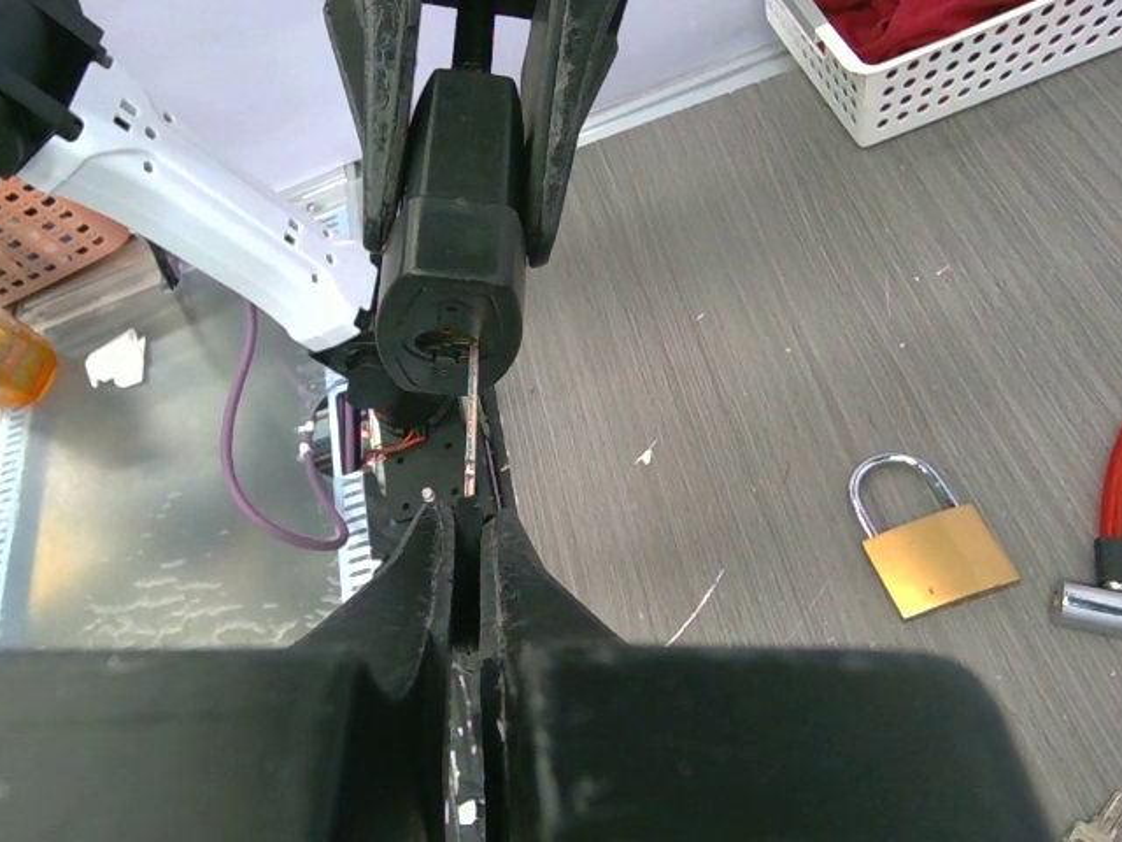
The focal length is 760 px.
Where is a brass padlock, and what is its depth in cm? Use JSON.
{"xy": [937, 556], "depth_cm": 43.7}
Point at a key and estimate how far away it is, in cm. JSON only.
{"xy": [1117, 806], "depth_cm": 37.5}
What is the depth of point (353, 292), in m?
0.47
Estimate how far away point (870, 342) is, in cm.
52.5
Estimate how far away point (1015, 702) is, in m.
0.41
